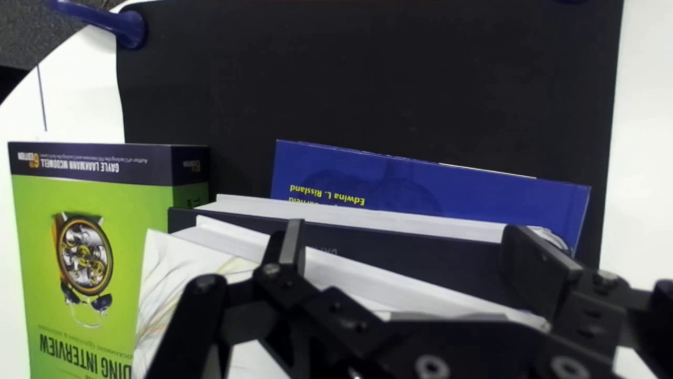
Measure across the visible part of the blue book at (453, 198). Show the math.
Real size ~ 18.5 cm
Edges: (274, 169), (583, 220)
Size in pixels = sqrt((583 - 274)**2 + (220 - 169)**2) = 313 px
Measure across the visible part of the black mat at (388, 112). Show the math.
Real size ~ 38.0 cm
Edges: (119, 87), (610, 133)
Size in pixels = sqrt((610 - 119)**2 + (133 - 87)**2) = 493 px
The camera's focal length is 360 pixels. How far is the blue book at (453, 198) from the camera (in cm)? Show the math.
Depth = focal length * real size / size in pixels = 360 * 18.5 / 313 = 21.3 cm
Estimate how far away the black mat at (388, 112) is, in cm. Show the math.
Depth = focal length * real size / size in pixels = 360 * 38.0 / 493 = 27.7 cm
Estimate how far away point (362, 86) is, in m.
0.257
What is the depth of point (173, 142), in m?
0.317
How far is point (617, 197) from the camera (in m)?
0.216
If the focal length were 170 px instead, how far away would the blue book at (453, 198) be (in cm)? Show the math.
Depth = focal length * real size / size in pixels = 170 * 18.5 / 313 = 10.0 cm
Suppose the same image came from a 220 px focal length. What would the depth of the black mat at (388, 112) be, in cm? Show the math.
Depth = focal length * real size / size in pixels = 220 * 38.0 / 493 = 17.0 cm
